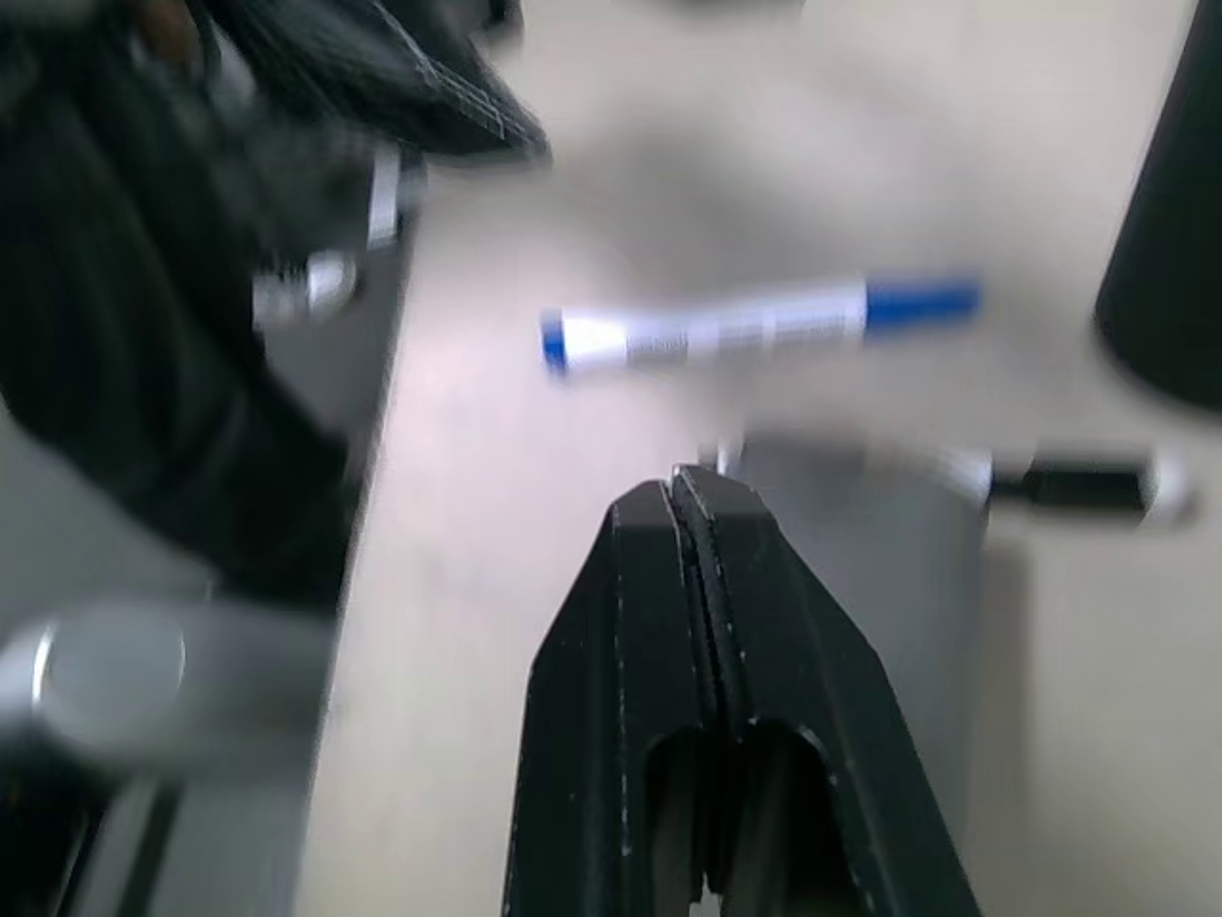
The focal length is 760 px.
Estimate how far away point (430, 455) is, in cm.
19.9
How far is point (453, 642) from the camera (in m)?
0.166
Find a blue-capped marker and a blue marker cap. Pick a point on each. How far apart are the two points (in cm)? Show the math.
Blue-capped marker: pixel (854, 310), depth ≈ 19.6 cm
Blue marker cap: pixel (944, 300), depth ≈ 19.1 cm
Difference across the image ≈ 2.2 cm
Depth difference = 19.6 - 19.1 = 0.5 cm
Total distance = √(difference across the image² + depth difference²) = √(2.2² + 0.5²) = 2.3 cm
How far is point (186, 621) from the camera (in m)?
0.366
